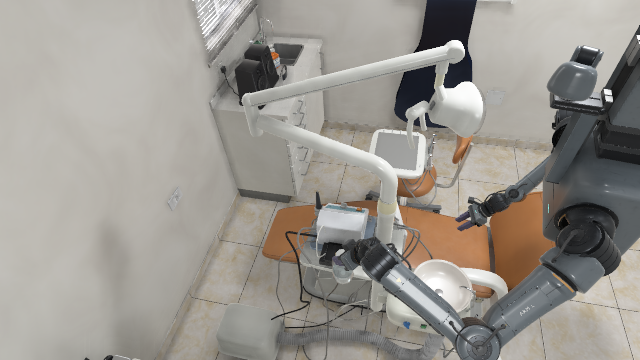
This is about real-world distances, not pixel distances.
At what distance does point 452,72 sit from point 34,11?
8.267 feet

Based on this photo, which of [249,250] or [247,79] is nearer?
[247,79]

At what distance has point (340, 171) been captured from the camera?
325.4 cm

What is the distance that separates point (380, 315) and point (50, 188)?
6.116ft

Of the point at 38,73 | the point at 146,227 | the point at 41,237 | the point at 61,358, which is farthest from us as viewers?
the point at 146,227

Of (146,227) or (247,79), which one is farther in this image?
(247,79)

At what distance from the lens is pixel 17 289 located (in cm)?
133.8

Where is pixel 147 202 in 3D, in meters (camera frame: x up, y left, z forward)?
(-0.115, 0.885, 1.978)

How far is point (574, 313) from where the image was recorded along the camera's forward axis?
2.329m

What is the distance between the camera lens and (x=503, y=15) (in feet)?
8.509

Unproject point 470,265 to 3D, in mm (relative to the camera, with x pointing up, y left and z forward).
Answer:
(-457, -804, 2059)

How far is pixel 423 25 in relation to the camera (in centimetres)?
266.7

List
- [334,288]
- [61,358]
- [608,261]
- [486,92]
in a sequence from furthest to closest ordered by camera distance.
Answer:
[486,92]
[334,288]
[61,358]
[608,261]

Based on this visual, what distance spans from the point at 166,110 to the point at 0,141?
87.7 cm

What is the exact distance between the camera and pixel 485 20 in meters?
2.643

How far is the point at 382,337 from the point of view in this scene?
87.97 inches

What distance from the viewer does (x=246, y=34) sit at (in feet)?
9.415

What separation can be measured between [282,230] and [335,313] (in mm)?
622

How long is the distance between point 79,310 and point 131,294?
0.329m

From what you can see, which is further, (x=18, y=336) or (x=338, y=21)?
(x=338, y=21)

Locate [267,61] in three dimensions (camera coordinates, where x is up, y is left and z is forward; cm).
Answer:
(76.3, 33.8, 248.4)

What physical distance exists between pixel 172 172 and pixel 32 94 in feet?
2.976

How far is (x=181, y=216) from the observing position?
2312 millimetres
